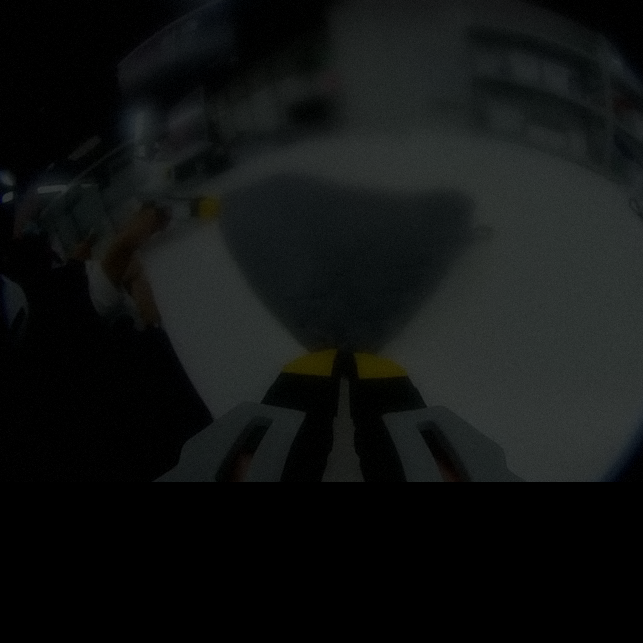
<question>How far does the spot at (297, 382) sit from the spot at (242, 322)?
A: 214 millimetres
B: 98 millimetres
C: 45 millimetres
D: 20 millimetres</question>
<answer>B</answer>
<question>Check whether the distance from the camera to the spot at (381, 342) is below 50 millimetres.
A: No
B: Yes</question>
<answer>A</answer>
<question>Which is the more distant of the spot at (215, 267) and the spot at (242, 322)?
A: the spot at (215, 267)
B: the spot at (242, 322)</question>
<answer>A</answer>
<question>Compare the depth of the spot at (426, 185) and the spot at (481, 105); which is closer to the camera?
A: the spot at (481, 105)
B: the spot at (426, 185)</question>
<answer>B</answer>
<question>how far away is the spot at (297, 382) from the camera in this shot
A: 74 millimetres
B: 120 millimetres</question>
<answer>A</answer>
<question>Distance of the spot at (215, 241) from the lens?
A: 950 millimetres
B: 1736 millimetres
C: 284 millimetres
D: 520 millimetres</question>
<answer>C</answer>
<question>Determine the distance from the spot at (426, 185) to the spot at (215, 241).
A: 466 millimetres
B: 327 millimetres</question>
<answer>B</answer>
